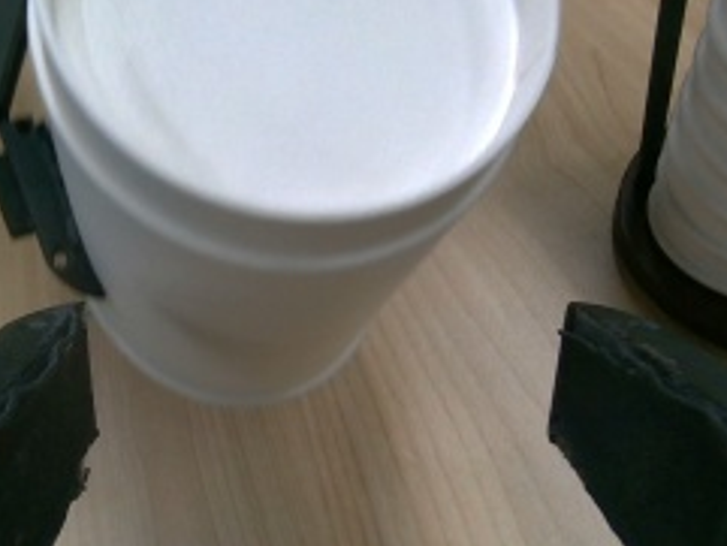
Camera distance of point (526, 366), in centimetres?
22.9 centimetres

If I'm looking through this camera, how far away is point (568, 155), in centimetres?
28.0 centimetres

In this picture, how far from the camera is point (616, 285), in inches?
9.6 inches

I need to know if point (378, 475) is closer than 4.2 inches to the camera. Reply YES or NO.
NO

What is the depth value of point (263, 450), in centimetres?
22.2 centimetres

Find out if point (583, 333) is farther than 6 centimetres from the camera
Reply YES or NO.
YES

